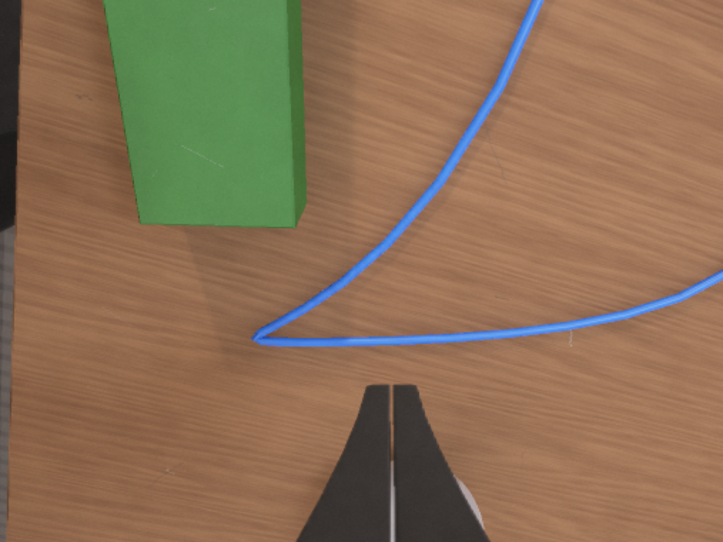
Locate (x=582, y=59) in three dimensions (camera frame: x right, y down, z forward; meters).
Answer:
(0.081, -0.077, 0.185)

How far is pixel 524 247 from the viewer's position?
0.215m

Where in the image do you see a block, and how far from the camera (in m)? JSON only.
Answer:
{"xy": [208, 76], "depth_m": 0.160}

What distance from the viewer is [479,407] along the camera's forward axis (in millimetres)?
247

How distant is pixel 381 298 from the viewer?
22.6 cm

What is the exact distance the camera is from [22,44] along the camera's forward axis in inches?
7.53

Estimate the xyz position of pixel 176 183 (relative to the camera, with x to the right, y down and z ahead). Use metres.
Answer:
(-0.060, -0.029, 0.174)

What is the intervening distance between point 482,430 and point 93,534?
8.52 inches

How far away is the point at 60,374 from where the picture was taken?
0.805ft

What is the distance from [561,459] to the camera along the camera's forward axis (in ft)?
0.850

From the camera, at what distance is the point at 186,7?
0.153 meters

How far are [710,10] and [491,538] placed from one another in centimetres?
26.8

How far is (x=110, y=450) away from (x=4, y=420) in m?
1.128

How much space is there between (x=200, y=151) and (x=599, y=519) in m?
0.274

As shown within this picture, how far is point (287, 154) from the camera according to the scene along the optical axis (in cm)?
16.9
